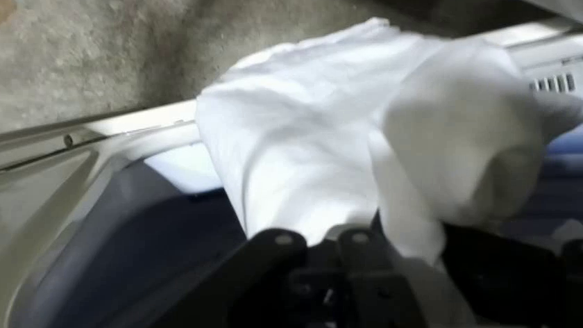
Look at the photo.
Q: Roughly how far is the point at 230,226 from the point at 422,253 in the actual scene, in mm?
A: Roughly 483 mm in a straight line.
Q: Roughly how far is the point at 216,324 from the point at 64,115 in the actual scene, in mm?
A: Roughly 905 mm in a straight line.
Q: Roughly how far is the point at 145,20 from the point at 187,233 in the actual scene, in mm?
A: Roughly 465 mm in a straight line.
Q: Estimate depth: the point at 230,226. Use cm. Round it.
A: It's roughly 60 cm from the lens.
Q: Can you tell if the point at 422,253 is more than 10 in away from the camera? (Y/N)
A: N
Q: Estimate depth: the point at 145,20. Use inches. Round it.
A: It's about 34 in away.
